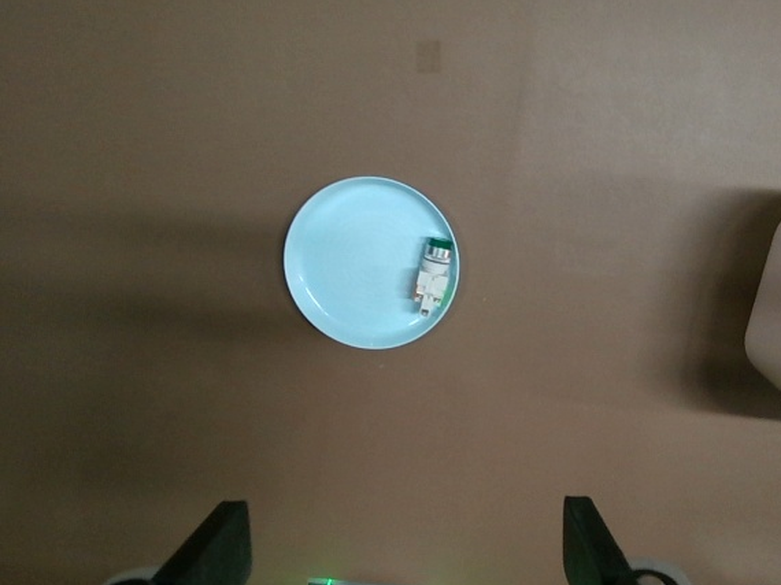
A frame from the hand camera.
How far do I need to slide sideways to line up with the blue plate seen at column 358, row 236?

8.0 cm to the left

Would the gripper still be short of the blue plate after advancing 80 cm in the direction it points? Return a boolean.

false

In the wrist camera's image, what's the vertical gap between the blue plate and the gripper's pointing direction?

10.5 cm up

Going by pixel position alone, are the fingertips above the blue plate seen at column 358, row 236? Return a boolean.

false

